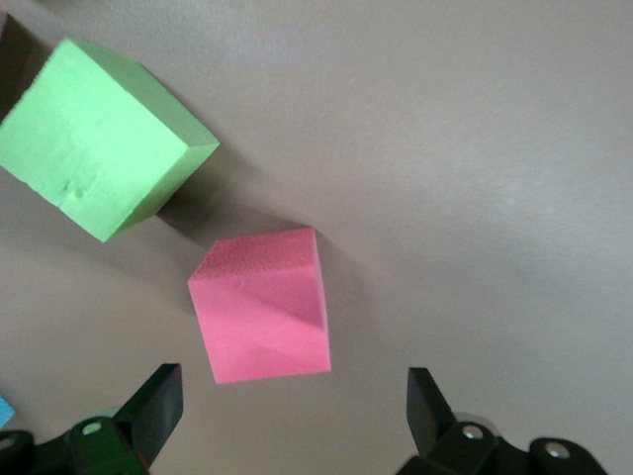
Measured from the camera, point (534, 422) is 28 centimetres away.
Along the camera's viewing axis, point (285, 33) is 20 centimetres out.
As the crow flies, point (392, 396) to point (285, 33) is 24 centimetres.
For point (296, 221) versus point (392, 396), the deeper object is point (392, 396).
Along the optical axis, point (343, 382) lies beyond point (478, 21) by 7 centimetres.
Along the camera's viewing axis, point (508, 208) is 23 centimetres out.
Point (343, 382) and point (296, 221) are 12 centimetres apart.
